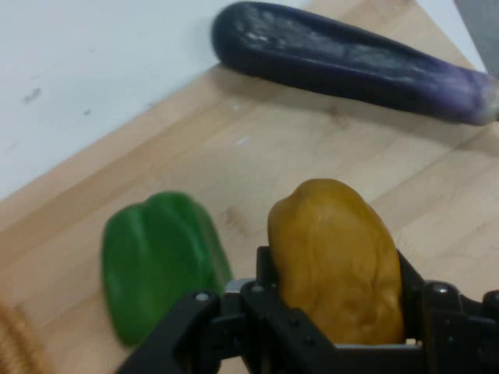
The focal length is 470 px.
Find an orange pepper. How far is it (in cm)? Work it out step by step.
Location: (335, 258)
Edge pixels: (276, 269), (398, 257)
Size in the image = √((398 - 276)² + (269 - 257)²) = 123 px
Physical size ≈ 3.9 cm
Distance from the camera = focal length × physical size / size in the image = 470 × 3.9 / 123 = 14.9 cm
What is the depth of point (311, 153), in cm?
31.7
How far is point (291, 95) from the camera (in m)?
0.327
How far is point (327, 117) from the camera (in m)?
0.321
